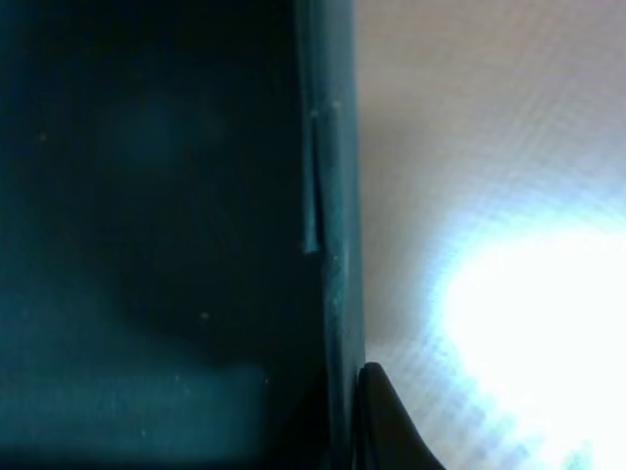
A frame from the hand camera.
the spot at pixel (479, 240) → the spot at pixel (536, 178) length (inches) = 1.0
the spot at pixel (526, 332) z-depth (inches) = 5.3
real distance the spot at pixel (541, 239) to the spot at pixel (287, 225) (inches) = 3.2
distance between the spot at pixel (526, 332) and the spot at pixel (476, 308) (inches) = 0.7
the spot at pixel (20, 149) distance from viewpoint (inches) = 5.3
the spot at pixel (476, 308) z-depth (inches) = 5.3
